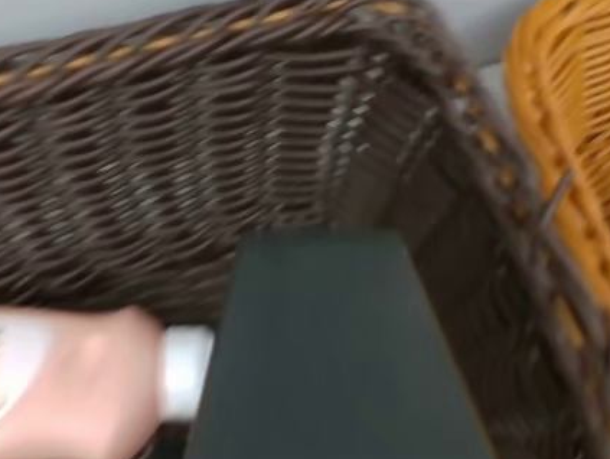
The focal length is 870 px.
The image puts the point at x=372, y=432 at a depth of 9.3 cm.
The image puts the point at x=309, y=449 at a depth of 9.0 cm.
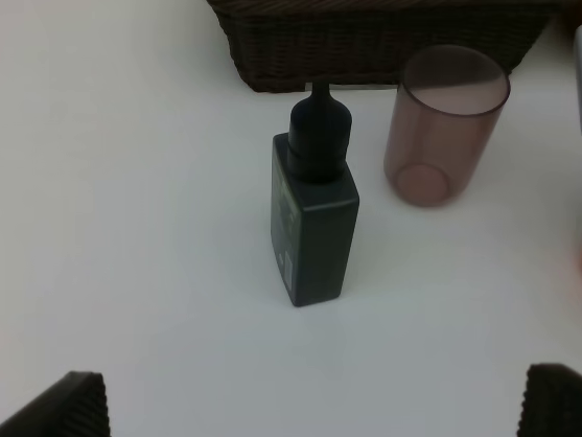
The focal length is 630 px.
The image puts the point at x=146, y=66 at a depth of 54.9 cm.
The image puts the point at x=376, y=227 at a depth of 45.4 cm.
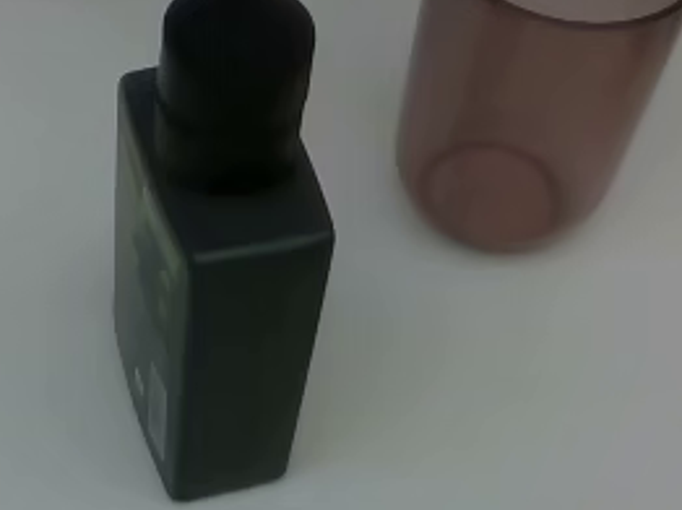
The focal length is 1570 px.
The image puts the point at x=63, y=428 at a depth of 41.7 cm.
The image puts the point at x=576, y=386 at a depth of 44.9 cm.
